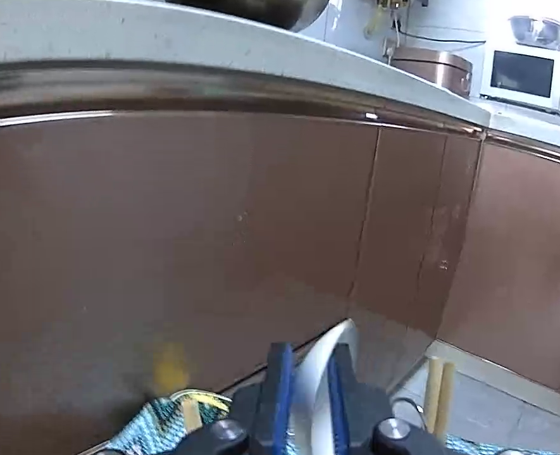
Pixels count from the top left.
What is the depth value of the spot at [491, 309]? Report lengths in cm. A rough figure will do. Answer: about 99 centimeters
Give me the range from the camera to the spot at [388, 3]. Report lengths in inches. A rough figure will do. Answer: about 51 inches
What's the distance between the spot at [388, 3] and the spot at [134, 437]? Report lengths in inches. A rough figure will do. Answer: about 62 inches
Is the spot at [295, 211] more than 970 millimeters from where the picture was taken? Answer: no
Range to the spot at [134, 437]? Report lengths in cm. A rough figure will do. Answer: about 28 centimeters
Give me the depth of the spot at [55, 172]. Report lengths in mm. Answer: about 226 millimeters
